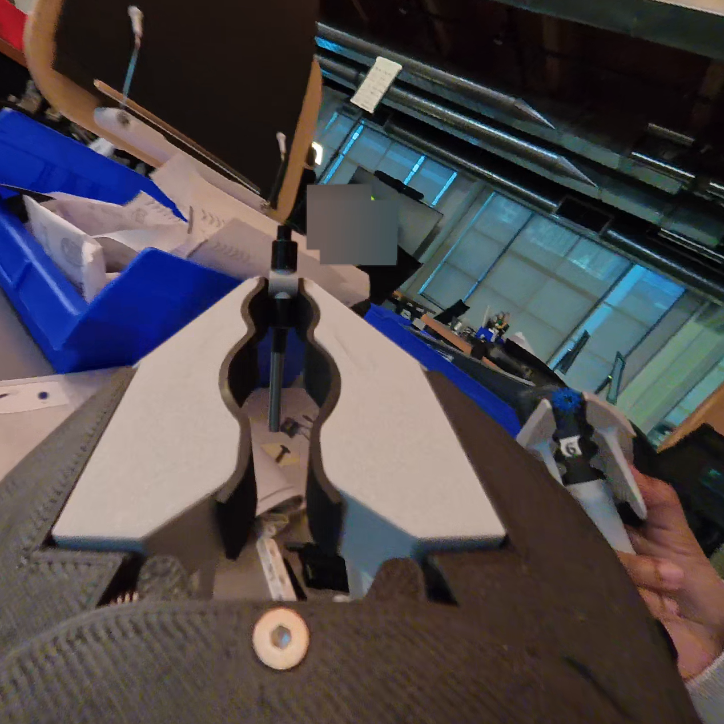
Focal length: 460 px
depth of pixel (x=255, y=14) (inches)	18.2
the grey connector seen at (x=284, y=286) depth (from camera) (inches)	5.0
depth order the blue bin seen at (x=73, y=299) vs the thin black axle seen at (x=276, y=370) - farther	blue bin
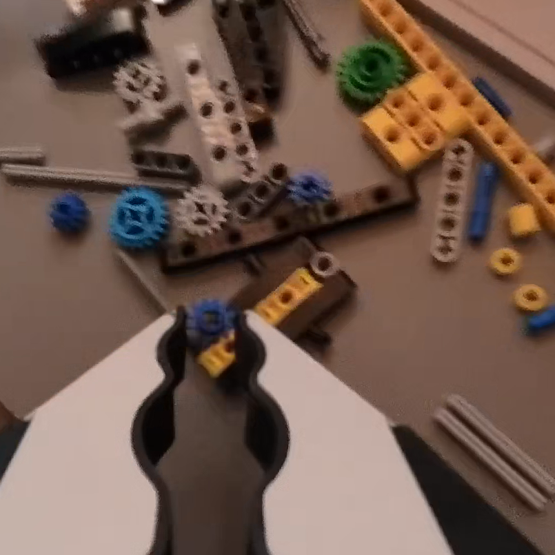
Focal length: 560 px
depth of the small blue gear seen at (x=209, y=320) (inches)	7.2
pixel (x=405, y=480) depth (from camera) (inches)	3.2
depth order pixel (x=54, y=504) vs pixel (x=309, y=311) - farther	pixel (x=309, y=311)
